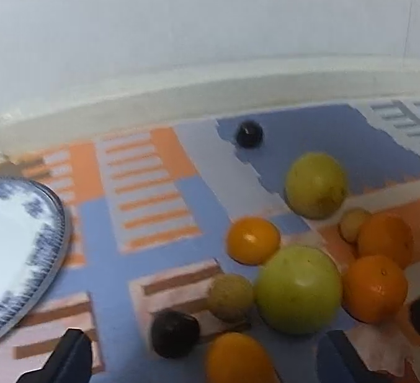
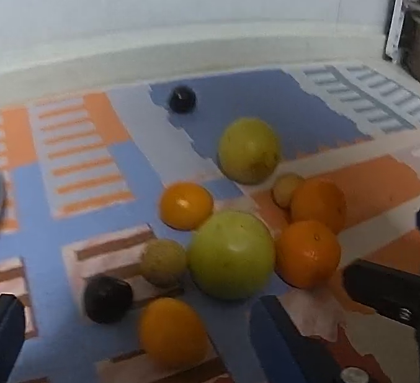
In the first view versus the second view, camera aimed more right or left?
Left.

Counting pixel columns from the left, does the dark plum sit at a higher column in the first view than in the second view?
Yes.

